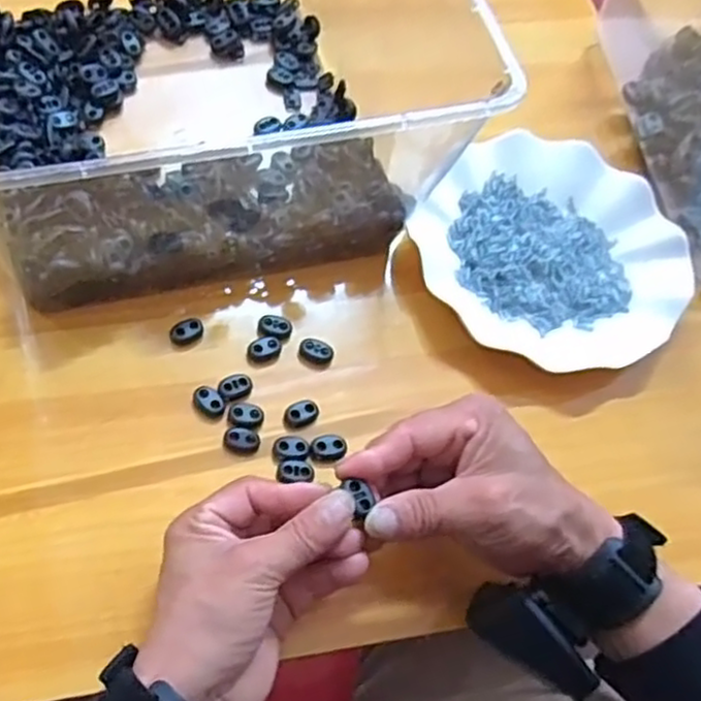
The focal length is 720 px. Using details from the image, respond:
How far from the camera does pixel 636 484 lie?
19.36 inches

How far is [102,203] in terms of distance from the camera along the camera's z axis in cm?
44.9

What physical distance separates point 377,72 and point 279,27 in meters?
0.090

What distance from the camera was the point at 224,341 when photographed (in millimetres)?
454

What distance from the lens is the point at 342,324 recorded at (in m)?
0.484

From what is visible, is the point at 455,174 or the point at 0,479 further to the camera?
the point at 455,174

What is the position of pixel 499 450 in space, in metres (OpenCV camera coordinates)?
(0.070, 0.051, 0.363)

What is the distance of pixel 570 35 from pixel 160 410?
48.4 centimetres

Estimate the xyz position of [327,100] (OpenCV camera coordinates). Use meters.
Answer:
(-0.023, -0.182, 0.565)

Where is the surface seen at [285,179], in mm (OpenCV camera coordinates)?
(-50, -117, 522)

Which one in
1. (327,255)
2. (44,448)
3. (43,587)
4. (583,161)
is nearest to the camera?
(43,587)

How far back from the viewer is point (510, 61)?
1.322 ft

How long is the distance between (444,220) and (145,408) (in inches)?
9.55

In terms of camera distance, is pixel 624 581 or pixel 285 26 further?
pixel 285 26

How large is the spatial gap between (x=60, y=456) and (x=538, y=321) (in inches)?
12.60

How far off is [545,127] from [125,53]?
0.348m

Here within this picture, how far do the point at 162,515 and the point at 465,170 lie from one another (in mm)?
318

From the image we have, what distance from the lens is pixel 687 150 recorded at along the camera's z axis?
597 mm

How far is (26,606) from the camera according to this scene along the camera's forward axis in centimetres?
34.8

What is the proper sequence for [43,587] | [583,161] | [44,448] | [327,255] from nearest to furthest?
[43,587] → [44,448] → [327,255] → [583,161]

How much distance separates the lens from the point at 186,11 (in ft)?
1.891

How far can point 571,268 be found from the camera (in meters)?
0.531

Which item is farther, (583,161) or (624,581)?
(583,161)
